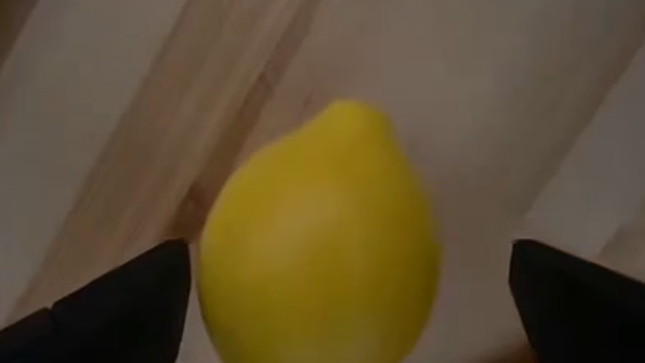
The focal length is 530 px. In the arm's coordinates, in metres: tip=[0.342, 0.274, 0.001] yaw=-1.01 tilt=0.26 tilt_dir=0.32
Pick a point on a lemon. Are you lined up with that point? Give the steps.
Lemon: pixel (319, 262)
Going straight down, the gripper lands at: (354, 268)
Error right in the picture ≈ -0.008 m
Error up in the picture ≈ 0.005 m
Picture right, in the arm's axes = (cos(yaw), sin(yaw)) = (cos(-1.01), sin(-1.01)) = (0.532, -0.847)
Picture up, in the arm's axes = (-sin(yaw), cos(yaw)) = (0.847, 0.532)
Move = error right × picture right + error up × picture up = -0.008 × (0.532, -0.847) + 0.005 × (0.847, 0.532) = (0.000, 0.009) m
Goal = tip + move = (0.342, 0.274) + (0.000, 0.009) = (0.342, 0.283) m
Distance to move = √(0.000² + 0.009²) = 0.009 m
Lined up (within 0.02 m)? 0.009 < 0.02, so yes
